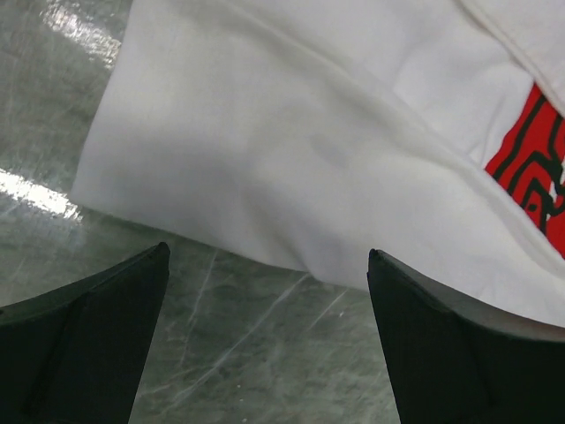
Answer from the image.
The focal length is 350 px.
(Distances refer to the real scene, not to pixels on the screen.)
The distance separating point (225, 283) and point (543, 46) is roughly 0.253m.
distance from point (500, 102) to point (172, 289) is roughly 0.235m
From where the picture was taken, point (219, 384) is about 0.202m away.
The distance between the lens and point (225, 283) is 0.188m.
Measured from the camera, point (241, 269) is 0.189m away.
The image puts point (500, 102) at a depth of 0.225m.
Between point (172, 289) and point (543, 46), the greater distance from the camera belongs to point (543, 46).
